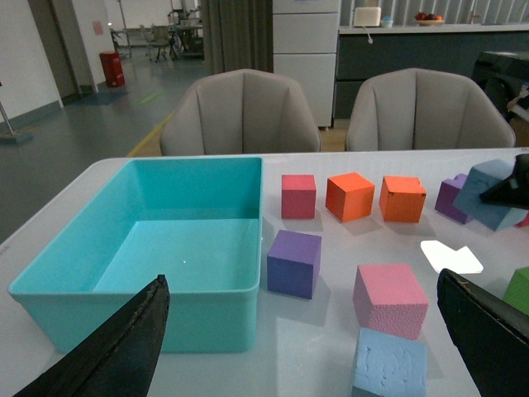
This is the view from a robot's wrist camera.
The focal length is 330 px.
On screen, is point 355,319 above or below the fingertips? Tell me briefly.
In the photo, point 355,319 is below the fingertips.

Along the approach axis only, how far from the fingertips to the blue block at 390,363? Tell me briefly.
0.093m ahead.

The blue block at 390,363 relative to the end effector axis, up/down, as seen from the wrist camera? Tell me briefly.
0.185m down relative to the gripper axis.

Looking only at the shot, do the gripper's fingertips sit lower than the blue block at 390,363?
No.

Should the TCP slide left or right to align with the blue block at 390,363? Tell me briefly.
Right, judging by the image.

